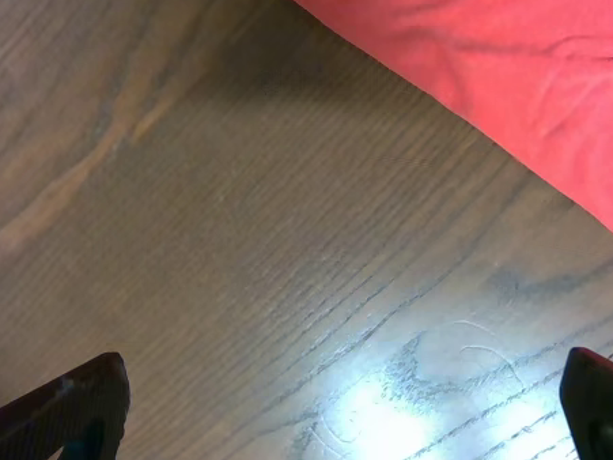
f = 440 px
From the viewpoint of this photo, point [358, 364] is 9.4 inches away.
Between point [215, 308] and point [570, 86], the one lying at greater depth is point [215, 308].
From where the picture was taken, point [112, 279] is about 10.1 inches away.
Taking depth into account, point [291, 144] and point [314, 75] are 1.5 inches apart.
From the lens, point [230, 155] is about 9.3 inches away.
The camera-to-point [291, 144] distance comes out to 9.1 inches.
